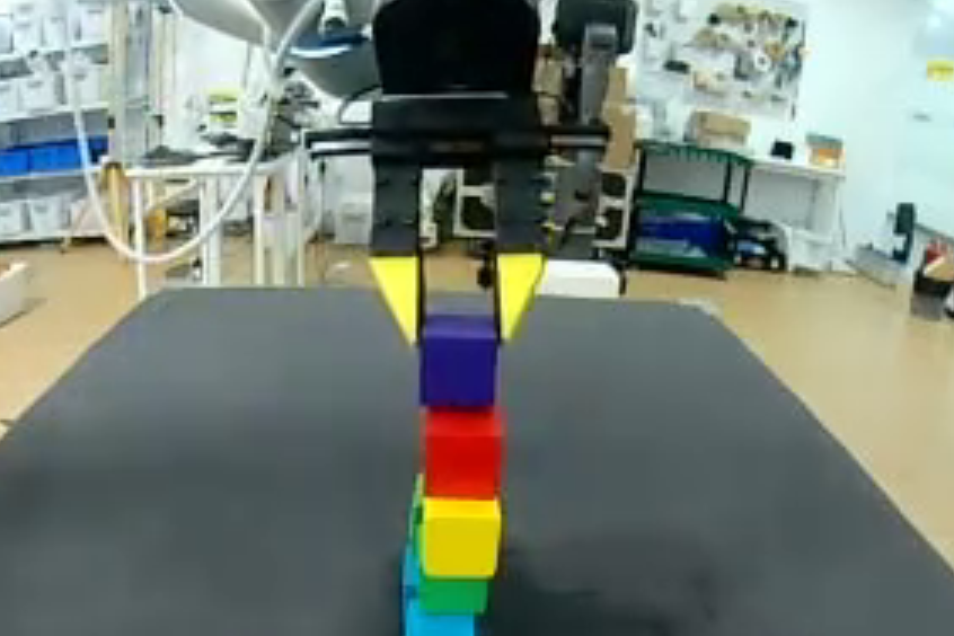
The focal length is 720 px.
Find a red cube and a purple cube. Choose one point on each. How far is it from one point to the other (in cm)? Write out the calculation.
Red cube: at (461, 438), depth ≈ 27.7 cm
Purple cube: at (455, 336), depth ≈ 26.8 cm
Offset across the image ≈ 3.9 cm
Depth offset = 27.7 - 26.8 = 0.9 cm
Straight-line distance = √(offset across the image² + depth offset²) = √(3.9² + 0.9²) = 4.0 cm
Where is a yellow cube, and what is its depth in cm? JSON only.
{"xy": [461, 529], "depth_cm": 28.0}
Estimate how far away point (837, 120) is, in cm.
439.7
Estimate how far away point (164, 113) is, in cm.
366.4
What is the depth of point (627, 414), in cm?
58.1
